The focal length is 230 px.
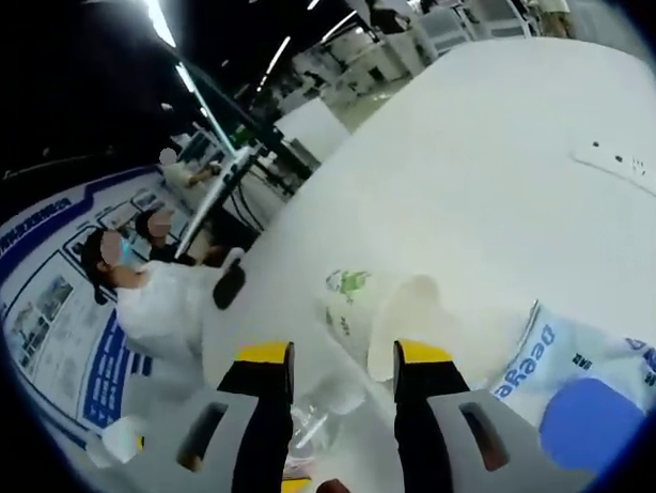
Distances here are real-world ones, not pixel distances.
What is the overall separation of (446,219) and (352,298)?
124 mm

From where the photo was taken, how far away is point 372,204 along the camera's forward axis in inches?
11.04

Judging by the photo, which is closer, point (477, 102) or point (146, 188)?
point (477, 102)

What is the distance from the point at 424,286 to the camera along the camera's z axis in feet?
0.411

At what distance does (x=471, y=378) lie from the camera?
0.106 metres

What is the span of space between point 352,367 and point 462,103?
0.404 metres

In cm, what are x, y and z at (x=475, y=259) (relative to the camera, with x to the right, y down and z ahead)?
(11.6, 1.1, 15.0)

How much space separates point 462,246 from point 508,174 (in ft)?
0.307

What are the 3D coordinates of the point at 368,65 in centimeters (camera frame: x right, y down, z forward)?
(67.8, -323.0, 305.1)

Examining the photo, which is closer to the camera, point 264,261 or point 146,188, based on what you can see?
point 264,261

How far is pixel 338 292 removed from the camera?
14.8 cm

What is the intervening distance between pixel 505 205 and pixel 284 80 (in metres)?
4.886

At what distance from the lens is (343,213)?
314 millimetres

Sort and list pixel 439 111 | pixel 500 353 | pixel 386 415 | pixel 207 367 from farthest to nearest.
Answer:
pixel 207 367 > pixel 439 111 > pixel 386 415 > pixel 500 353

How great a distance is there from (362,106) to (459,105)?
3.799m

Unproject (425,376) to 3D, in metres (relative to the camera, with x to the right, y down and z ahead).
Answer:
(0.036, 0.050, 0.070)

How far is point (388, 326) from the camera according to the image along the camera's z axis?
0.378ft

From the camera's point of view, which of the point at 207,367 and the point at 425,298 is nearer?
the point at 425,298

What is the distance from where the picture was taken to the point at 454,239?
0.570 feet

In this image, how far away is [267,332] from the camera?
0.280 meters

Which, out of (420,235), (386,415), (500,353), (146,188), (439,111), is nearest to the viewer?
(500,353)

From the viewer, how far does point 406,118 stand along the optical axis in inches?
14.05

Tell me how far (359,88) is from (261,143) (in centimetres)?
404.7
